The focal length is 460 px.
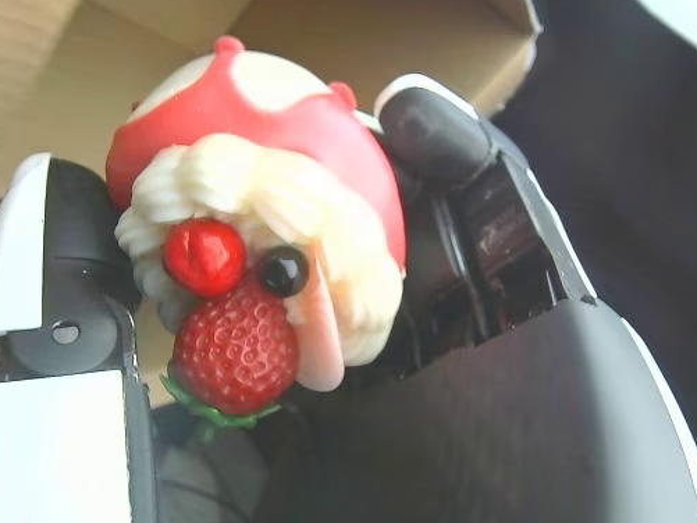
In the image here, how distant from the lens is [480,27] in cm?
23.4

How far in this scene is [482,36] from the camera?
23.4 cm

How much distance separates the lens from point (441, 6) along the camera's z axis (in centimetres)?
24.4

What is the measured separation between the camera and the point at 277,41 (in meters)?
0.293

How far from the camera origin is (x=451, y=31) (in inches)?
9.51
